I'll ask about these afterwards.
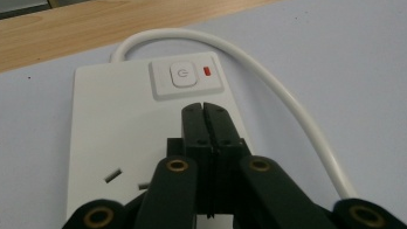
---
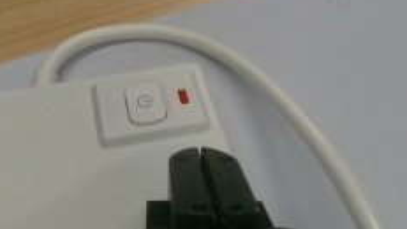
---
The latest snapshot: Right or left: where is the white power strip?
left
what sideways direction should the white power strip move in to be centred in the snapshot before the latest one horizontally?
right
